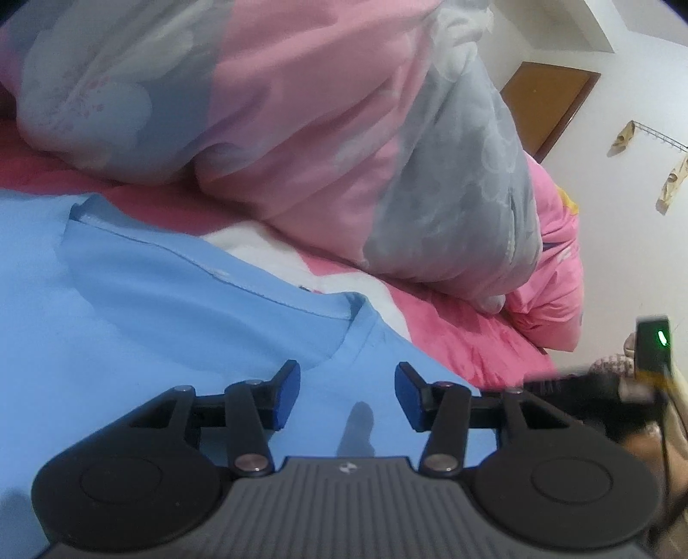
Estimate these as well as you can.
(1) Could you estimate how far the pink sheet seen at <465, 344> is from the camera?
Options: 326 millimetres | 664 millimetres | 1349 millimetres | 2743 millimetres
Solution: 326 millimetres
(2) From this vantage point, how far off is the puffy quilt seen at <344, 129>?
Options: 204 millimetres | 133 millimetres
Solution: 204 millimetres
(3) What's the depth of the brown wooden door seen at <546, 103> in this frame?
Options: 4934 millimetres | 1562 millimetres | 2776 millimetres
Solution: 1562 millimetres
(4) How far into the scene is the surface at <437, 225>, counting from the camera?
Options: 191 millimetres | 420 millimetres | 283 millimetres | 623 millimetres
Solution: 283 millimetres
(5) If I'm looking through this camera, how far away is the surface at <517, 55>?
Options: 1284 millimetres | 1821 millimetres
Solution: 1821 millimetres
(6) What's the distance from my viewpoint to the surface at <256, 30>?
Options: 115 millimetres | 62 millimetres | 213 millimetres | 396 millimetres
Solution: 115 millimetres
